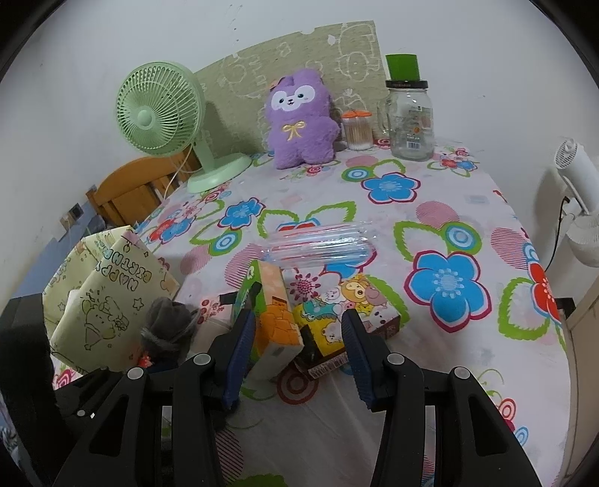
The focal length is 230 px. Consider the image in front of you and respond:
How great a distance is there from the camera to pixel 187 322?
0.570 feet

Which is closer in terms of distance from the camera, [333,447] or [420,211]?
[333,447]

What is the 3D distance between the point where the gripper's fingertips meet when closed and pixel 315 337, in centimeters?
2.2

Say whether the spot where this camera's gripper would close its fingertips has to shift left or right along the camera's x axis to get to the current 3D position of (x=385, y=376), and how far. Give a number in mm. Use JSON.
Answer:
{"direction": "right", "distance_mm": 31}

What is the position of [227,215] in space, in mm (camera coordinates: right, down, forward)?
(-109, -63, 343)

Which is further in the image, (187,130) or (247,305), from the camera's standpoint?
(187,130)

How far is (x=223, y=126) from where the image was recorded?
0.529 m

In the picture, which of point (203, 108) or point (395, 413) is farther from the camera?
point (203, 108)

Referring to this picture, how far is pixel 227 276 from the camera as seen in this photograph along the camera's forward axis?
0.790 ft

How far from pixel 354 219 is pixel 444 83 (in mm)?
399

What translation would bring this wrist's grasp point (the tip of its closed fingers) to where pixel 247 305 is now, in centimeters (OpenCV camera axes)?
(-3.4, -0.4, 1.9)

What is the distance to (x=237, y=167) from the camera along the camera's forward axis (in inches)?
18.68

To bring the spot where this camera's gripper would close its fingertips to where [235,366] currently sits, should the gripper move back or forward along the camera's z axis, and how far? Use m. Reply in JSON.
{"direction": "back", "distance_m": 0.052}

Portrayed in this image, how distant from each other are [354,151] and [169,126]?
0.363 metres

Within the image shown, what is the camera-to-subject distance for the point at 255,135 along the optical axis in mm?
530

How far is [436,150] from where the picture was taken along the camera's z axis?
1.148ft

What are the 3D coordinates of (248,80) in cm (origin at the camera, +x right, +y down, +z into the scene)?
(-11.6, -41.8, 42.0)

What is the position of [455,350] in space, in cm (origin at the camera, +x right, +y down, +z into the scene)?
(11.0, 6.6, 12.4)

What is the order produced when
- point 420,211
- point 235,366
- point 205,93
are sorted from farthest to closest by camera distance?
point 205,93, point 420,211, point 235,366

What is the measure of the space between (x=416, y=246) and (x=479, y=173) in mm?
224

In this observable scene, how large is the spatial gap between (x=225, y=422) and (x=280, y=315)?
0.094 m

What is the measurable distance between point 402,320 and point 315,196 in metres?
0.215

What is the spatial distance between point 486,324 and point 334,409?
129 millimetres

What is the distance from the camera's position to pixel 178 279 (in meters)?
0.261

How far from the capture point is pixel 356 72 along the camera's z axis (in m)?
0.352

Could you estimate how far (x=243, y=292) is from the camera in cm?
16.5

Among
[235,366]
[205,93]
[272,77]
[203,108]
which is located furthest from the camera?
[205,93]
